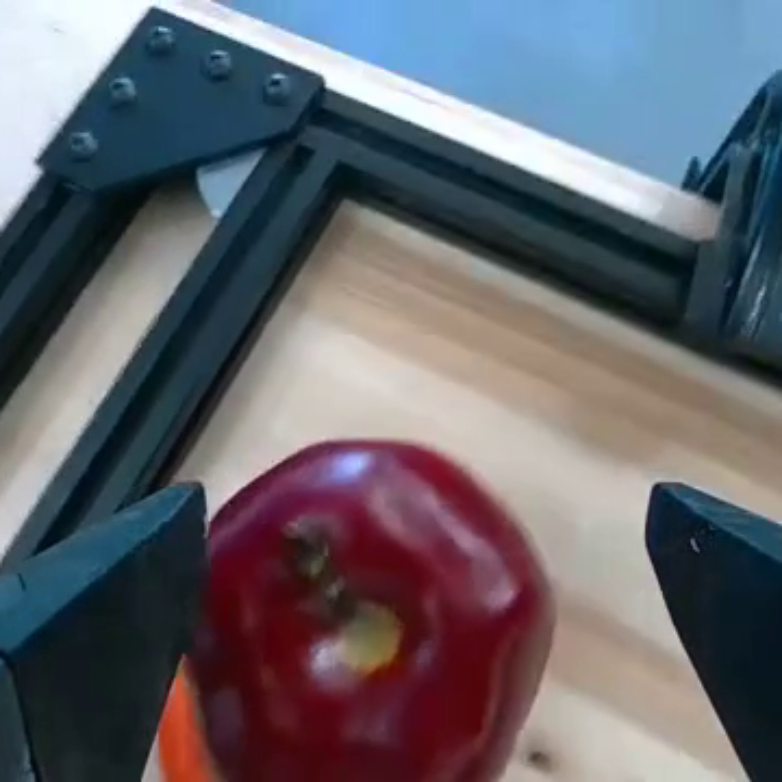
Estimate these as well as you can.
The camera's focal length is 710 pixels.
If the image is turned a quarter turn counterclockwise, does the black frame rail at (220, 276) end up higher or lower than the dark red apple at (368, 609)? lower
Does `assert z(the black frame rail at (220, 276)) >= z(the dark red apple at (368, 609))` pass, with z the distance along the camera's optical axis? yes
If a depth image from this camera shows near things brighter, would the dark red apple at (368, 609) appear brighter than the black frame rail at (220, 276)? yes
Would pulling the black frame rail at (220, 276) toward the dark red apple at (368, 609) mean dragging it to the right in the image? yes
